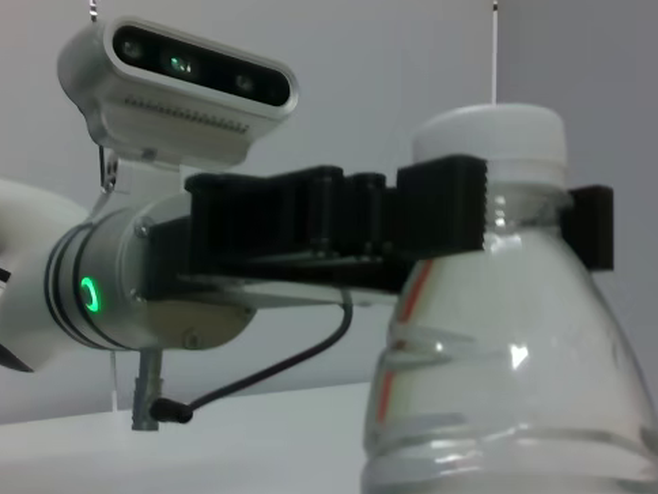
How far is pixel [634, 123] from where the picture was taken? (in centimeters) 69.2 centimetres
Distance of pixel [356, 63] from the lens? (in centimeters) 83.4 centimetres
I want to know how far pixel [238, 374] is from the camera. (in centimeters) 83.8 centimetres
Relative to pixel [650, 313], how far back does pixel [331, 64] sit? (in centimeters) 13.9 centimetres
